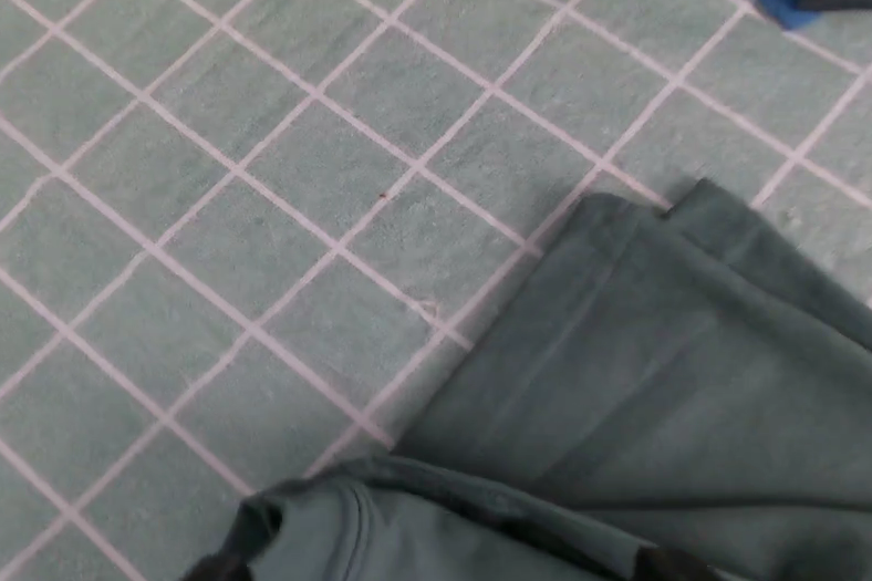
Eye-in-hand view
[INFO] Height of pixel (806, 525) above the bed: 2 centimeters.
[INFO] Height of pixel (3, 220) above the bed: 0 centimeters.
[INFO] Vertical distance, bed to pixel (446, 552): 4 centimeters.
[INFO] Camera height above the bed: 30 centimeters.
